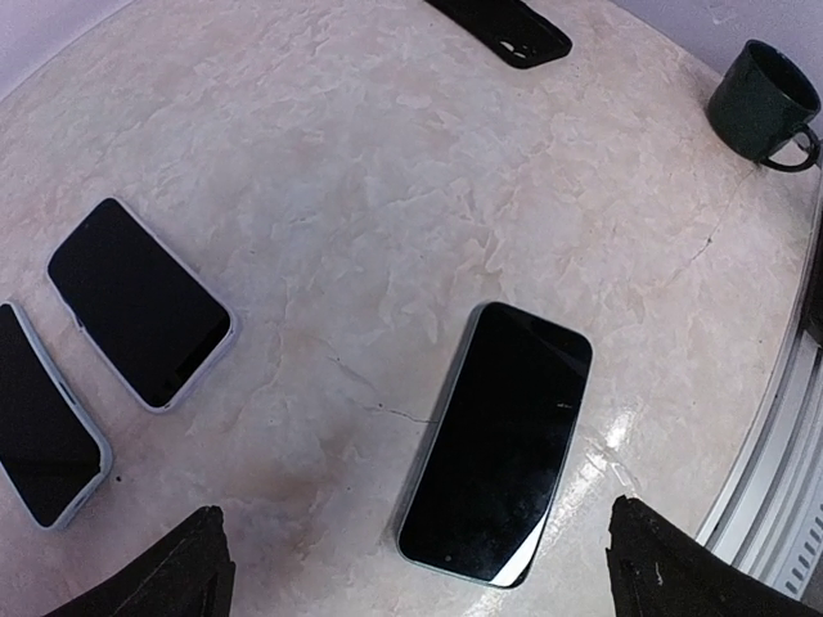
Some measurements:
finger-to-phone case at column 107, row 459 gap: 20.4 centimeters.
